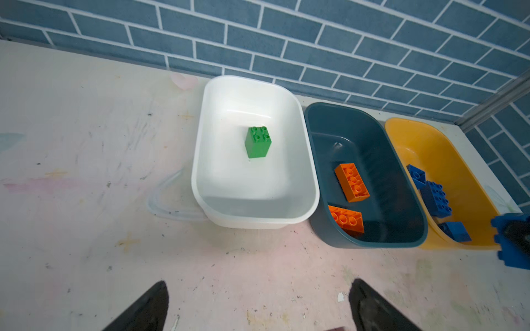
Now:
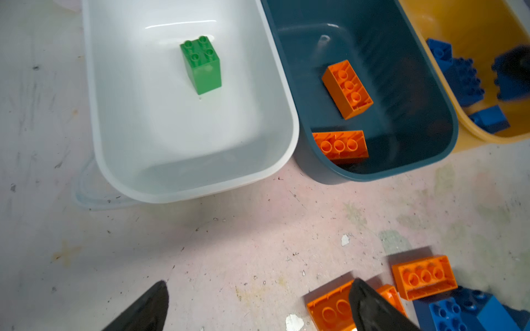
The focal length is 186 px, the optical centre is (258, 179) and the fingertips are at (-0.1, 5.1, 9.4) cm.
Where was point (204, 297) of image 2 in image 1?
[221, 312]
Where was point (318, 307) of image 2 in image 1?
out of view
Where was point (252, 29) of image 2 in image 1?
[294, 130]
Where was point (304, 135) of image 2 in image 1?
[322, 202]
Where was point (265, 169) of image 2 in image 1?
[290, 218]
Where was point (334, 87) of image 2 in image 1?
[343, 178]
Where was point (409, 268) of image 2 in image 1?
out of view
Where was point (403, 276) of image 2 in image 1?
out of view
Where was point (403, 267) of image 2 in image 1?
out of view
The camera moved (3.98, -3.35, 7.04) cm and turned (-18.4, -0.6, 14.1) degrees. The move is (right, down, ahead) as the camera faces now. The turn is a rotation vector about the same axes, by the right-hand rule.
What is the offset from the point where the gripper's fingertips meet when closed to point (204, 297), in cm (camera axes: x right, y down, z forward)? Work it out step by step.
In image 1: (221, 312)
Lens distortion: small
Corrected for the turn = (221, 312) rotated by (18.4, 0.6, -14.1) degrees = (250, 241)
Shift in y = 241 - 297 = -56 px
Pixels from centre = 241 - 179 = 62 px
Depth = (focal length * move down - pixels from centre * move ahead) / shift = (186 * (-3.35) - 62 * 7.04) / (-56) = (-623.1 - 436.48) / (-56) = -1059.58 / (-56) = 18.9 cm
Right of the camera ≈ -5.4 cm
Down from the camera ≈ 11.1 cm
Offset = (right, down, depth) - fingertips = (-5.4, 11.1, 18.9) - (-0.1, 5.1, 9.4) = (-5.3, 6.0, 9.5) cm
If I closed now, would that point be between the fingertips? no
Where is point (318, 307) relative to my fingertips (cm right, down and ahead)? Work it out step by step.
In image 1: out of view, so can't triangulate
Depth by eye ≈ 18.7 cm
Right of the camera ≈ 6.1 cm
Down from the camera ≈ 11.9 cm
Offset = (right, down, depth) - fingertips = (6.1, 11.9, 18.7) - (-0.1, 5.1, 9.4) = (6.2, 6.8, 9.3) cm
If I closed now, would that point be between the fingertips? no
